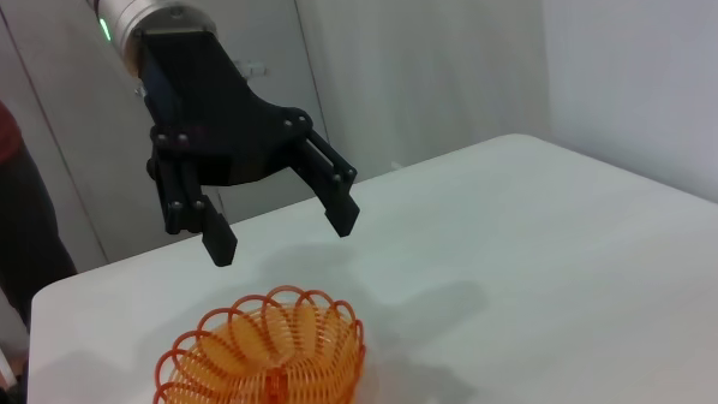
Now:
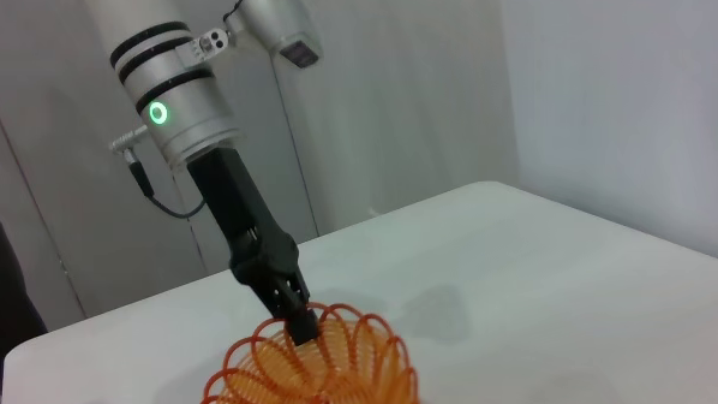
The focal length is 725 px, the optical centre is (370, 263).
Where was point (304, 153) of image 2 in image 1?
[327, 102]
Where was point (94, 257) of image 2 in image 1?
[116, 203]
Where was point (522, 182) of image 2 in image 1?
[554, 135]
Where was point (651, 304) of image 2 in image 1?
[686, 264]
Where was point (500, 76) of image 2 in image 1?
[535, 23]
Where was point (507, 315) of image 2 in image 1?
[536, 272]
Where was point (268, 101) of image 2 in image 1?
[292, 47]
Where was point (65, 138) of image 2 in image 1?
[87, 81]
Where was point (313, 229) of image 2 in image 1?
hidden
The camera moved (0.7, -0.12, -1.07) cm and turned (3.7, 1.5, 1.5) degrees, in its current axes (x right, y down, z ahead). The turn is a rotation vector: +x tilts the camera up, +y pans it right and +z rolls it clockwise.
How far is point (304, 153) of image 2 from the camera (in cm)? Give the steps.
Same point in image 1: (327, 102)
Lens distortion: small
Corrected for the turn = (327, 102) rotated by (-3.7, -1.5, -1.5) degrees = (305, 152)
Disparity in x = 305 − 304 = 1 px, too small to triangulate
Depth by eye ≈ 201.1 cm
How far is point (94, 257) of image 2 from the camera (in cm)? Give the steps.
Same point in image 1: (116, 203)
Lens distortion: small
Corrected for the turn = (116, 203) rotated by (-3.7, -1.5, -1.5) degrees = (94, 257)
Disparity in x = 94 − 94 = 0 px, too small to triangulate
Depth by eye ≈ 212.4 cm
